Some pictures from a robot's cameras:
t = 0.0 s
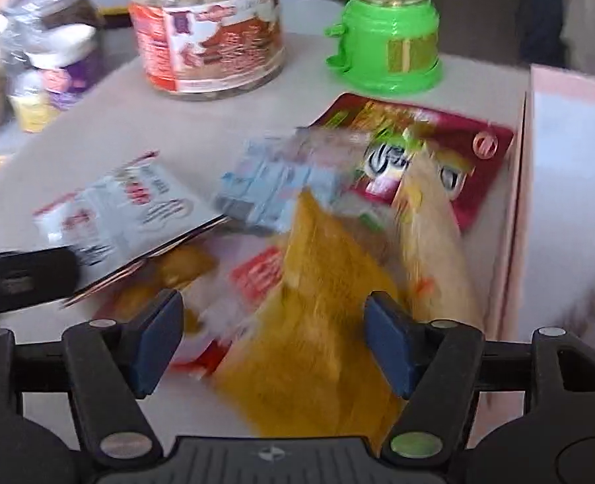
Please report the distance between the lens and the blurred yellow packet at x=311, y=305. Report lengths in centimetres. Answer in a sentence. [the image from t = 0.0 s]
From the look of it, the blurred yellow packet at x=311, y=305 is 15.7 centimetres from the camera.
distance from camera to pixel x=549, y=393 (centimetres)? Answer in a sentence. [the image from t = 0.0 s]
Seen from the camera, pixel x=549, y=393 lies at a depth of 6.9 centimetres.
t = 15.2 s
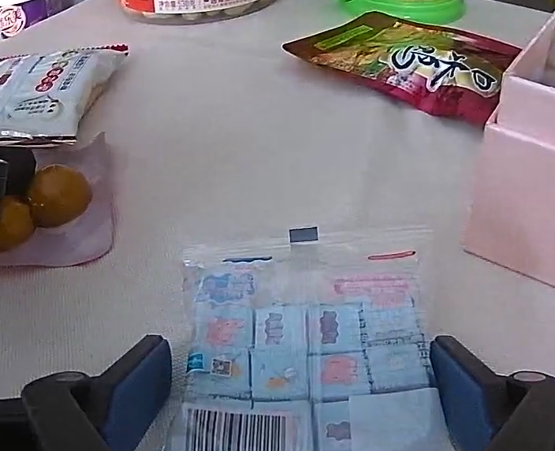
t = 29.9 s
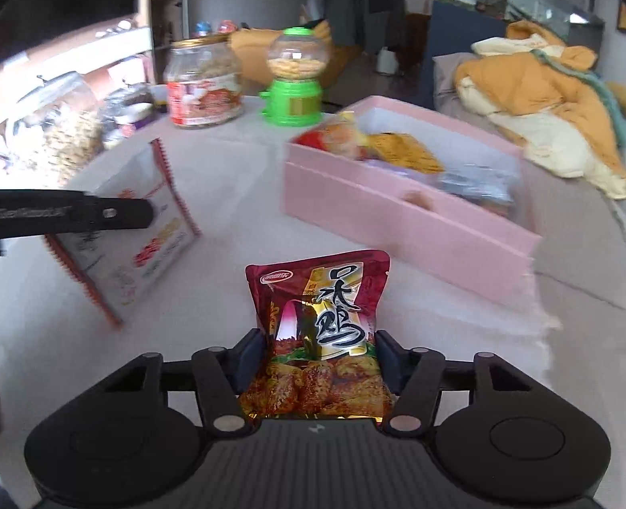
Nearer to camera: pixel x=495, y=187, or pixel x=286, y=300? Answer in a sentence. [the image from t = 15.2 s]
Checking pixel x=495, y=187 against pixel x=286, y=300, the one with less depth is pixel x=286, y=300.
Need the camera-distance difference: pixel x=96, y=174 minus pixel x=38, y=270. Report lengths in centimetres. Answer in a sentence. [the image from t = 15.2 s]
Subtracting the depth of pixel x=38, y=270 from that of pixel x=96, y=174 gives 4.3 centimetres.
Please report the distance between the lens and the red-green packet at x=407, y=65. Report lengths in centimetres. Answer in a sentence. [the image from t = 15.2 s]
The distance from the camera to the red-green packet at x=407, y=65 comes out to 27.7 centimetres.
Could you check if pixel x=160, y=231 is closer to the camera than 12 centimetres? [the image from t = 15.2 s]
No.
